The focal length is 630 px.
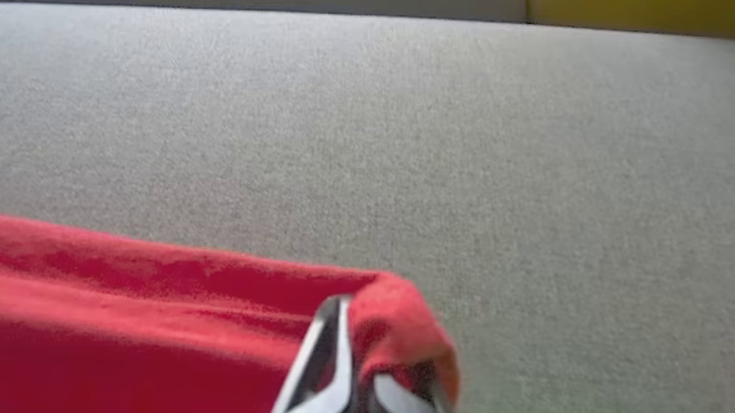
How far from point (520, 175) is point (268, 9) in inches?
12.59

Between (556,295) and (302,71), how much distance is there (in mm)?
162

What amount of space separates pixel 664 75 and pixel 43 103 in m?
0.300

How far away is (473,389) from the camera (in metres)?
0.193

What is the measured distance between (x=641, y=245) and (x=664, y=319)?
33mm

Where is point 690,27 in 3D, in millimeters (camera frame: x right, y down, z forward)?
(226, -126, 449)

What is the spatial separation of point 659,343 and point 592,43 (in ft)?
0.654

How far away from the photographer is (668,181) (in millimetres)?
260

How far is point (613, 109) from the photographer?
0.977 feet

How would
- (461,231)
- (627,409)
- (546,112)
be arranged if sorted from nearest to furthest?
1. (627,409)
2. (461,231)
3. (546,112)

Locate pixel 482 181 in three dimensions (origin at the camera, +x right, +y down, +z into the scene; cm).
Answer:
(4.6, -1.0, 25.9)

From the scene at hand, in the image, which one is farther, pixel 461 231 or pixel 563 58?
pixel 563 58

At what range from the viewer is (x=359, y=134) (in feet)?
0.915

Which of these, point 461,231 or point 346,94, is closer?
point 461,231

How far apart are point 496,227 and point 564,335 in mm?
50

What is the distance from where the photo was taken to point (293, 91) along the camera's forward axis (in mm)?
297

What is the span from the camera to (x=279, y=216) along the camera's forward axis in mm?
243

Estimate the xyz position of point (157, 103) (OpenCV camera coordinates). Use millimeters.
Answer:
(-95, -46, 285)

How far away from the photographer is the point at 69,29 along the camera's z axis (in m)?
0.317

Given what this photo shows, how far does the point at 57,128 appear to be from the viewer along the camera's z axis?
0.269 metres

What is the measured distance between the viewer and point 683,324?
0.208 metres

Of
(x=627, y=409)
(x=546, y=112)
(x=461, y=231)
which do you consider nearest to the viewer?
(x=627, y=409)
